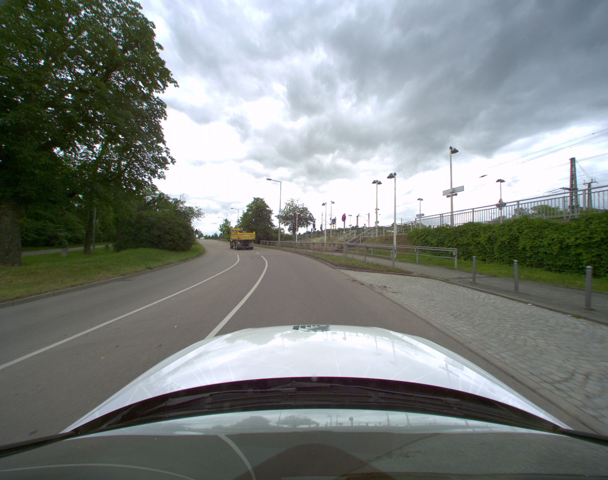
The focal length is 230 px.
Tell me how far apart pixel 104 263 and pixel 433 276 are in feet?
51.0

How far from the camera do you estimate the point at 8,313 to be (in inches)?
214

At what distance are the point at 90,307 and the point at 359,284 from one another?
754cm

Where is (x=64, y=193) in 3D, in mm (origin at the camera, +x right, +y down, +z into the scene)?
(-14068, -2565, 13153)

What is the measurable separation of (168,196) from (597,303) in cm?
3745

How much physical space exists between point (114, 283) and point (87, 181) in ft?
25.3

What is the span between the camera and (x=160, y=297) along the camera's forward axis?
21.5ft

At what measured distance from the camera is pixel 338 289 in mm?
7165

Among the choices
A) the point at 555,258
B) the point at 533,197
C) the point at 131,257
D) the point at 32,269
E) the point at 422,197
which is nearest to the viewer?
the point at 32,269

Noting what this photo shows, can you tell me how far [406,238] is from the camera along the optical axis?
59.5 ft

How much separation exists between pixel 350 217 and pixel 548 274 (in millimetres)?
57016

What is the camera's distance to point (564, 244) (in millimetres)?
9927

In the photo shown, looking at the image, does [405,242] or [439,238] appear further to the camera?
[405,242]

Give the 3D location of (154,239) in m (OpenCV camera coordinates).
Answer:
(-12.95, 0.05, 19.12)

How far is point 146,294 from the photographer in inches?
280

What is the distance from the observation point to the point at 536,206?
447 inches

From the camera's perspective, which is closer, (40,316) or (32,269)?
(40,316)

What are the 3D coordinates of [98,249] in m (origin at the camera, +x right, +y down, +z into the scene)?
(-19.89, 1.02, 21.58)

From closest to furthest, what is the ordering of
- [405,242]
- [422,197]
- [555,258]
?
[555,258] → [405,242] → [422,197]

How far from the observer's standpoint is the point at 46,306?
6014 mm

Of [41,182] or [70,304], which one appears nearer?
[70,304]

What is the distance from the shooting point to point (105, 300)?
21.1 ft

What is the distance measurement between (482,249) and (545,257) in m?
2.82
